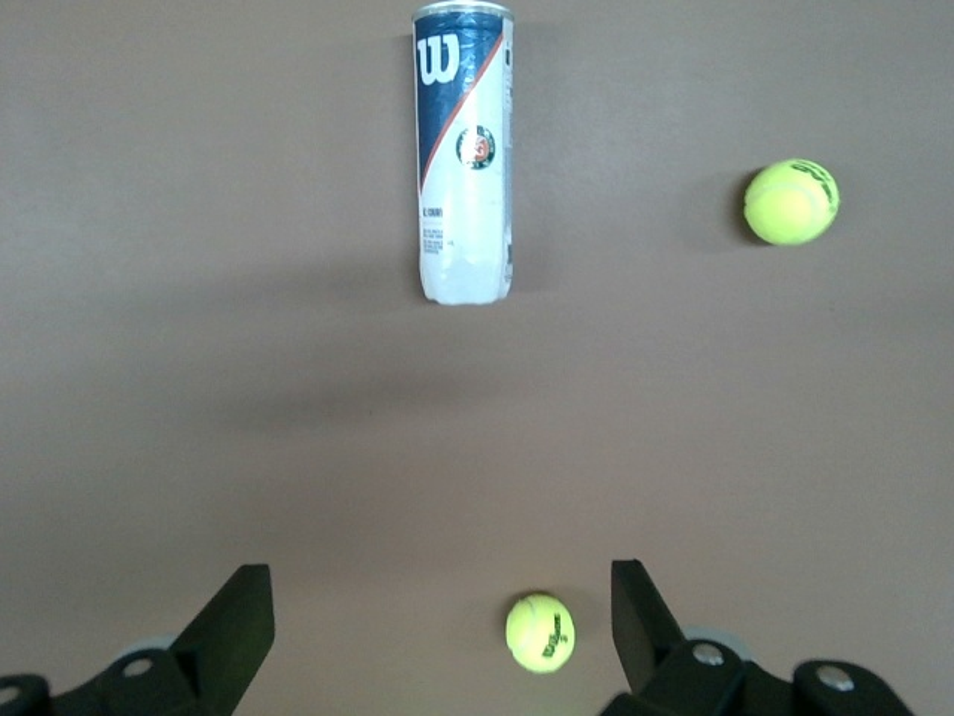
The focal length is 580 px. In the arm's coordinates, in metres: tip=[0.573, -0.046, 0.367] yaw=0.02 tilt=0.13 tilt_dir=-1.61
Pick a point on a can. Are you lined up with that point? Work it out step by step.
Can: at (462, 38)
Where the gripper would land: (467, 325)
Offset right in the picture ≈ 0.001 m
Offset up in the picture ≈ 0.215 m
Picture right, in the arm's axes = (cos(yaw), sin(yaw)) = (cos(0.02), sin(0.02)) = (1.000, 0.020)
Picture up, in the arm's axes = (-sin(yaw), cos(yaw)) = (-0.020, 1.000)
Move = offset right × picture right + offset up × picture up = 0.001 × (1.000, 0.020) + 0.215 × (-0.020, 1.000) = (-0.003, 0.215) m
New position = tip + move = (0.573, -0.046) + (-0.003, 0.215) = (0.570, 0.169) m
Length of the move = √((-0.003)² + 0.215²) = 0.215 m
Lined up (within 0.02 m)? 0.215 ≥ 0.02, so no
